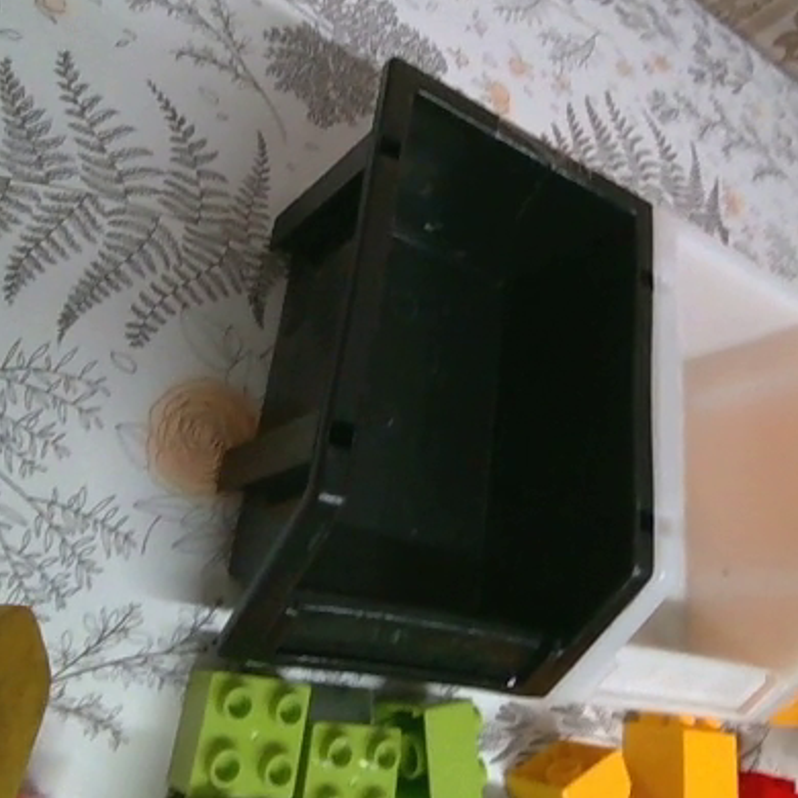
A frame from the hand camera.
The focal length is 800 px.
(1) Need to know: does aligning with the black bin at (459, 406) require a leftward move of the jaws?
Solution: No
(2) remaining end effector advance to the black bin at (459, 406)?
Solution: 8.2 in
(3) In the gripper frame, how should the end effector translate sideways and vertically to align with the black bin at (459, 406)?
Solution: Right: 0.5 in, down: 3.6 in
